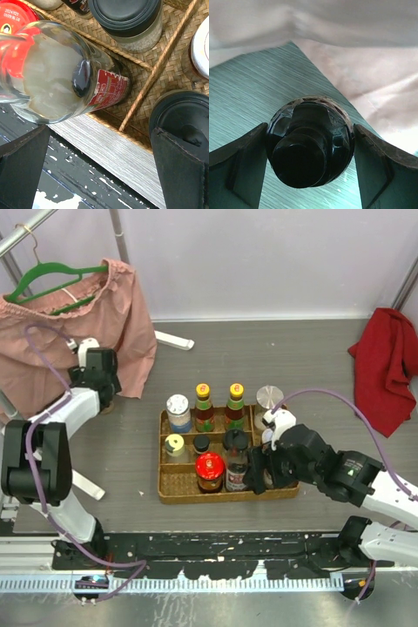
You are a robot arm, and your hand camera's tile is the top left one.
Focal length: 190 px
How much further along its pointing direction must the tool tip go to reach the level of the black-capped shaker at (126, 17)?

About 0.073m

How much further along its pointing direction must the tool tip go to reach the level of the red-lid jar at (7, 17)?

About 0.076m

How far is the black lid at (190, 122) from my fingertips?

About 0.071m

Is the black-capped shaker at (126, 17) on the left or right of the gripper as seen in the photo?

Right

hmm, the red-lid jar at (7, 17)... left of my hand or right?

Left

